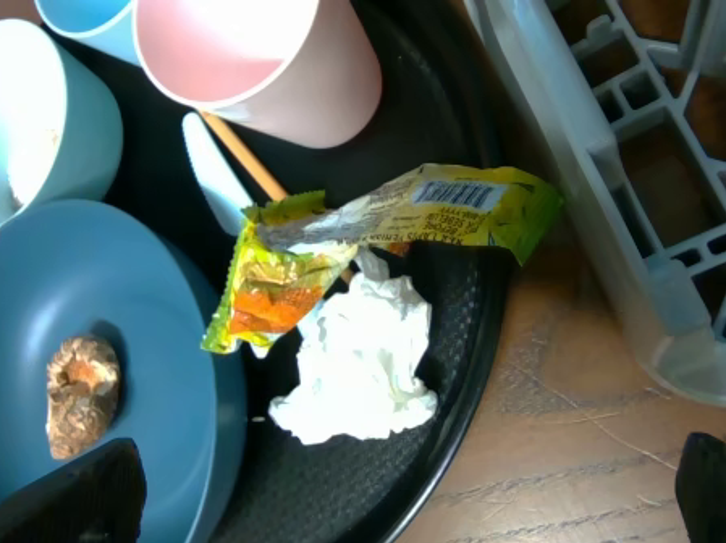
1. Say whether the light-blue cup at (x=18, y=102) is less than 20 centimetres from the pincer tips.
no
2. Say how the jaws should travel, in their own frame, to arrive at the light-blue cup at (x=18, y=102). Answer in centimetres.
left by 24.1, then up by 4.3, then forward by 26.1
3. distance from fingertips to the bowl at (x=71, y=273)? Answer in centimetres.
27.2
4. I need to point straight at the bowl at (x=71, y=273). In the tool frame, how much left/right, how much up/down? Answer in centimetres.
left by 18.9, then down by 4.1
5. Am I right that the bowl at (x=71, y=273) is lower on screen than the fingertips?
no
